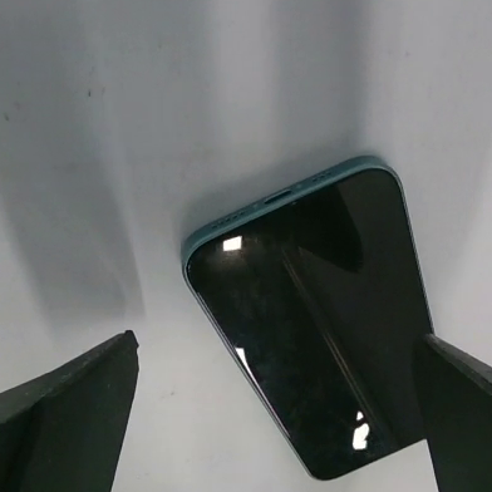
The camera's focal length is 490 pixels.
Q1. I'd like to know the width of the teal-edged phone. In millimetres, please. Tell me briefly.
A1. The breadth of the teal-edged phone is about 72 mm.

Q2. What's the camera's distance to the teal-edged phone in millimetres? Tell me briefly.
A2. The depth at the teal-edged phone is 160 mm.

